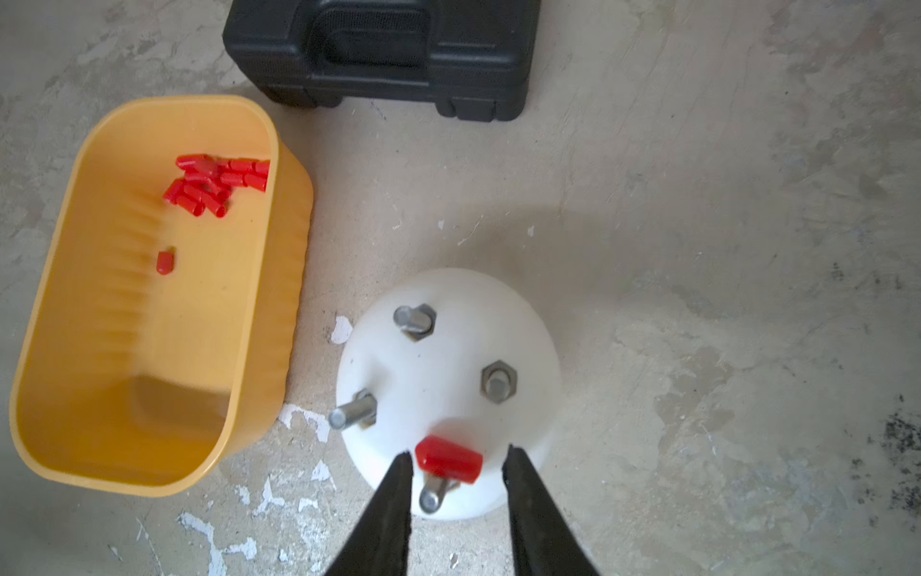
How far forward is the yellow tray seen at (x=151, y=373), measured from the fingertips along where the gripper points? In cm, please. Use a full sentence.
Measured along the approach axis, the fingertips are short of the yellow tray seen at (x=151, y=373) by 14.6 cm.
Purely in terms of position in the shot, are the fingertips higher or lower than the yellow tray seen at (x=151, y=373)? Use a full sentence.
The fingertips are lower in the shot.
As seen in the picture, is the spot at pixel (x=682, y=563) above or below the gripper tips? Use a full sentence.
In the picture, the spot at pixel (x=682, y=563) is below the gripper tips.
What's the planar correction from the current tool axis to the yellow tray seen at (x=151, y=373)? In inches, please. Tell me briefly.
Move 10.1 in to the left and 3.6 in down.
